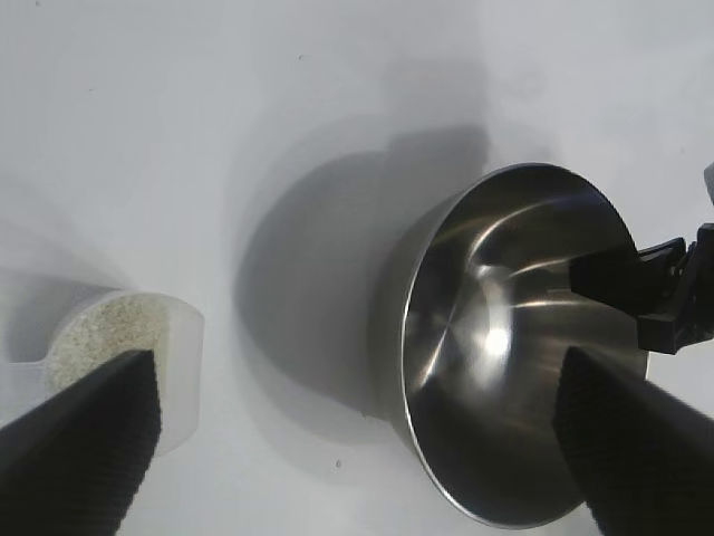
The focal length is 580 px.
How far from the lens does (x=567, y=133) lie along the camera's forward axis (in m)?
0.433

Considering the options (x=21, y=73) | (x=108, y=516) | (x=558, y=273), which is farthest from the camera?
(x=558, y=273)

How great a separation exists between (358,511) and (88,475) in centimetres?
30.3

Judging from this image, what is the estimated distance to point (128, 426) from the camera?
0.358 ft

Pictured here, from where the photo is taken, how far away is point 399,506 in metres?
0.383

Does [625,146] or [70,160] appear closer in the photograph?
[70,160]

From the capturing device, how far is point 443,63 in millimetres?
377

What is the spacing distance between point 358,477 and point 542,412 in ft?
0.399

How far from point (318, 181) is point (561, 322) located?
17.8 centimetres

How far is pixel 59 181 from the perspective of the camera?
29.0 centimetres

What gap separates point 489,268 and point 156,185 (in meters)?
0.208

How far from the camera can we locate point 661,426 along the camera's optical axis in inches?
3.49

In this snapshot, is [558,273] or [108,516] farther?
[558,273]

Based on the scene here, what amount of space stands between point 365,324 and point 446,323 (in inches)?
2.10

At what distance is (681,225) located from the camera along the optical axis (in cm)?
50.6

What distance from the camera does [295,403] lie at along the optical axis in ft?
1.130

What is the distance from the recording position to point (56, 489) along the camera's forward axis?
3.38 inches

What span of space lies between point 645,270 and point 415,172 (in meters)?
0.148

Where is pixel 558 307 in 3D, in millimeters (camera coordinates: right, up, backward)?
(125, -35, -373)

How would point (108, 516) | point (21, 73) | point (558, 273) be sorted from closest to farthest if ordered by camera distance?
1. point (108, 516)
2. point (21, 73)
3. point (558, 273)

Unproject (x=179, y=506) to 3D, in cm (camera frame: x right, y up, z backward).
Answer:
(-9.9, -13.5, -31.2)

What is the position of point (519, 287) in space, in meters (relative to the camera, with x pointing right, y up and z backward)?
(0.102, -0.022, -0.380)

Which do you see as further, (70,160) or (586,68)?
(586,68)
